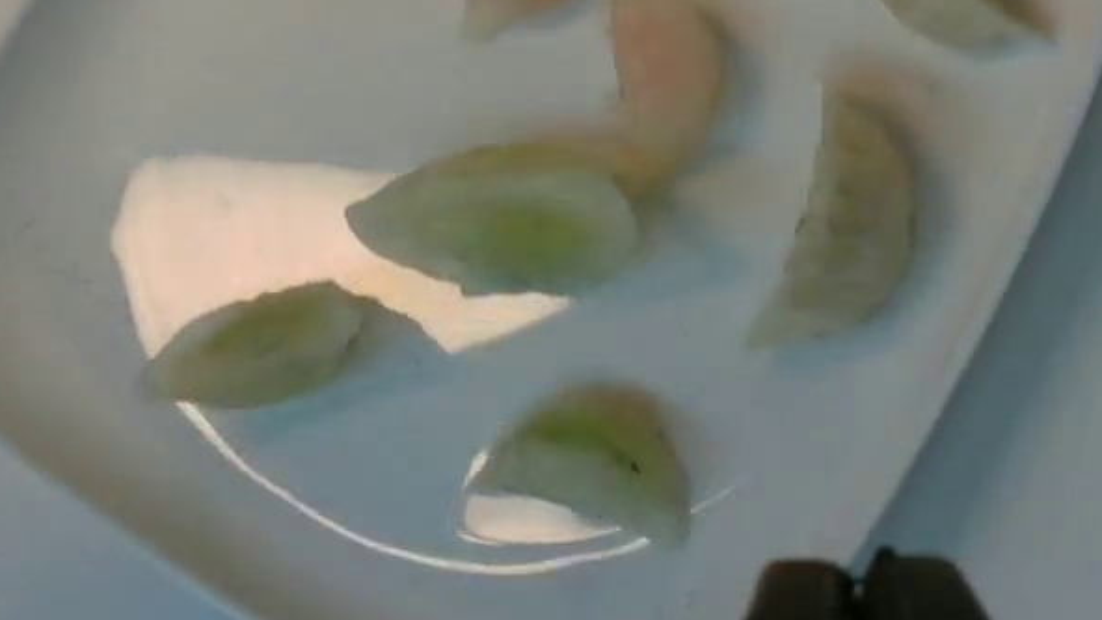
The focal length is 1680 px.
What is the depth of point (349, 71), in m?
0.390
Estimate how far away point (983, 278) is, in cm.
33.7
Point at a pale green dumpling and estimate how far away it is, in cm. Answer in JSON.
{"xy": [587, 457], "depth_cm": 34.2}
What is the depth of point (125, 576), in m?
0.383
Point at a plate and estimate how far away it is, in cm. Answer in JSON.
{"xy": [239, 71], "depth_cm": 39.7}
